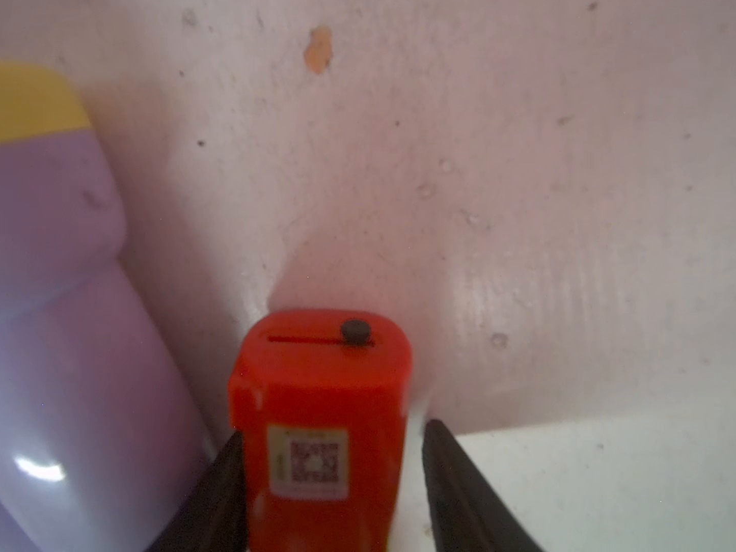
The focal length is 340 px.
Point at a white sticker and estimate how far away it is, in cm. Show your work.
Location: (306, 453)
Opposite edges: (269, 461), (348, 463)
Size in the image = √((348 - 269)² + (463 - 461)²) = 79 px
Real size ≈ 1.6 cm
Depth = focal length × real size / size in the image = 340 × 1.6 / 79 = 6.9 cm
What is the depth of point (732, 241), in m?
0.074
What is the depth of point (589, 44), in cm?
6.4
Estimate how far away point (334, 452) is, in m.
0.068
